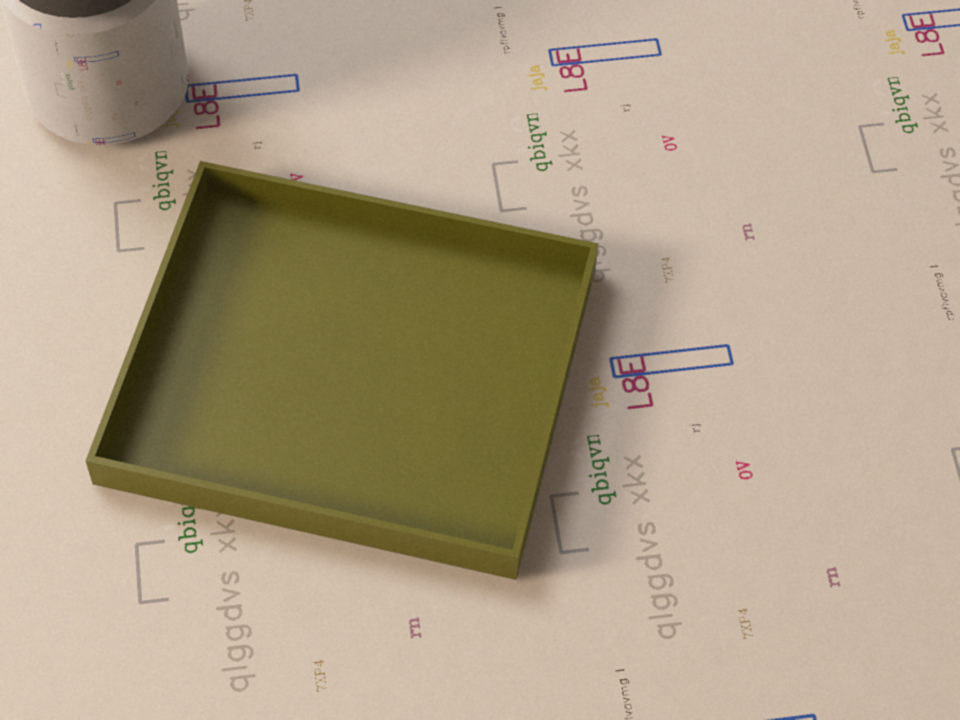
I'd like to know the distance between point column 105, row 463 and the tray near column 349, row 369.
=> 11.1 cm
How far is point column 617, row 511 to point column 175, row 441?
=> 18.4 cm
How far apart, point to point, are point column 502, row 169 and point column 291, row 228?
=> 9.9 cm
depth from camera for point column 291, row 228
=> 93.2 cm
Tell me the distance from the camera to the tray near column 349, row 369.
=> 89.6 cm
